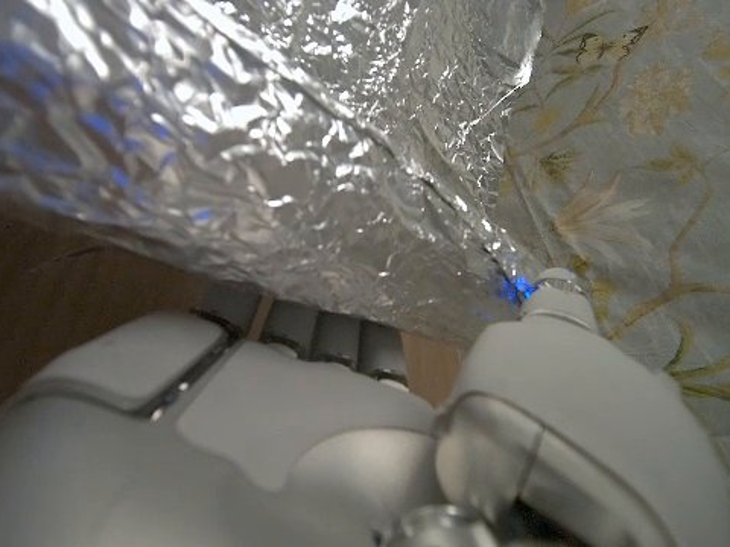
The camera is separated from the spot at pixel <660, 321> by 36.2 cm.
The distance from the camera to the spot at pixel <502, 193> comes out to 54.8 cm.
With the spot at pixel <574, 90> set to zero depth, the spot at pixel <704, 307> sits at -17.0 cm.
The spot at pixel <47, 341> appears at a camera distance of 13.9 cm.
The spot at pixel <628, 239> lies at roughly 40.5 cm from the camera.
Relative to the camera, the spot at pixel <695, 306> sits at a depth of 34.8 cm.
